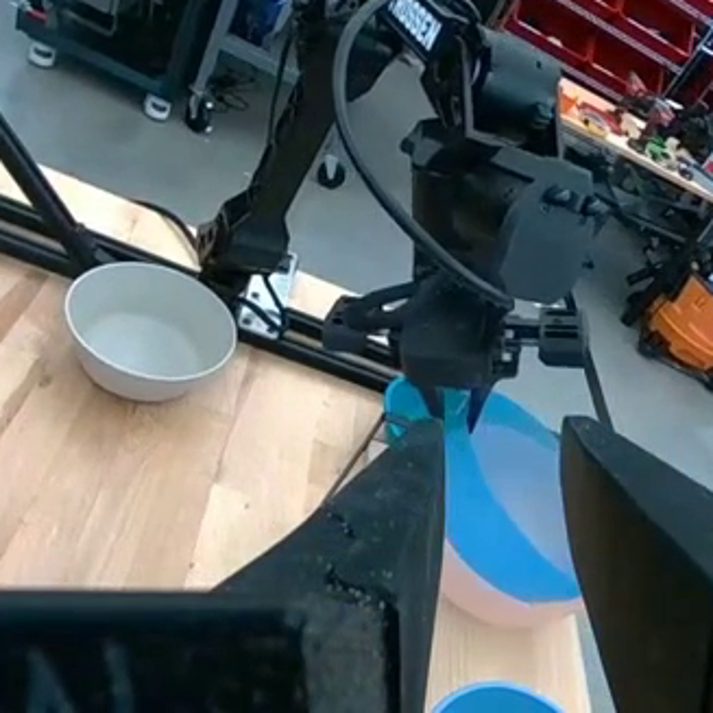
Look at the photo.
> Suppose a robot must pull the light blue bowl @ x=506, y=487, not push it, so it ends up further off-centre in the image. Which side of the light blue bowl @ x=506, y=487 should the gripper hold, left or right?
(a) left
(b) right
b
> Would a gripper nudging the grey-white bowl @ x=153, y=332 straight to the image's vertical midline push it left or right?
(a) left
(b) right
b
